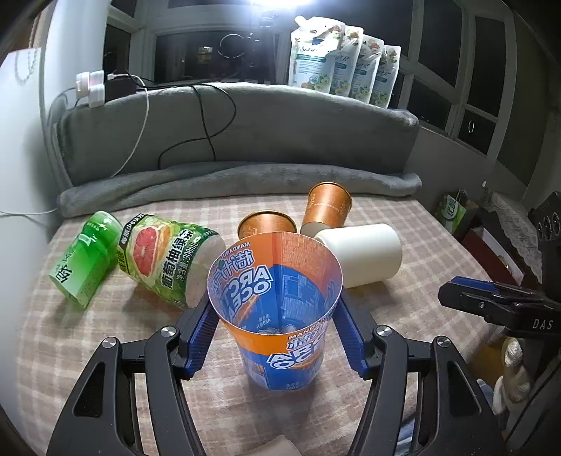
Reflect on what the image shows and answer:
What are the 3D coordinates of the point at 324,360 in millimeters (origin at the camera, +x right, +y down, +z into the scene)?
(46, 120, 176)

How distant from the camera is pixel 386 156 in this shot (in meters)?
0.45

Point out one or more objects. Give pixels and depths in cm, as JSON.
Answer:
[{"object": "checked cloth", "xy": [403, 308], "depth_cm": 22.4}, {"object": "grey cushion", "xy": [245, 133], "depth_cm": 34.9}]

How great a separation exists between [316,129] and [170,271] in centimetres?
35.5

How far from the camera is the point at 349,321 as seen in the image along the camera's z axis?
0.09 m

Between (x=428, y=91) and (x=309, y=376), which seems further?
(x=428, y=91)

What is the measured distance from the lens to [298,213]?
35.9 centimetres

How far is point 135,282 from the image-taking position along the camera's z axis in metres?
0.21

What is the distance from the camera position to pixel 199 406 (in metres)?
0.13

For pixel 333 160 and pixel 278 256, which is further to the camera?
pixel 333 160

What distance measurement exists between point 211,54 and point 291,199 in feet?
3.12

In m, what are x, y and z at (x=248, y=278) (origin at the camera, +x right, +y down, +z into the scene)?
(-0.018, 0.029, 0.136)

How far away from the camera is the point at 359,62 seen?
15.66 inches

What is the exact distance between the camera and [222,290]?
119 mm

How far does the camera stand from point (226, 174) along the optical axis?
0.35 m

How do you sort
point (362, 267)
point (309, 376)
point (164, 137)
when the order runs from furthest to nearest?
point (164, 137)
point (362, 267)
point (309, 376)

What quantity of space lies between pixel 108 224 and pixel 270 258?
21.2 centimetres

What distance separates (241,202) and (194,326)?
300 millimetres
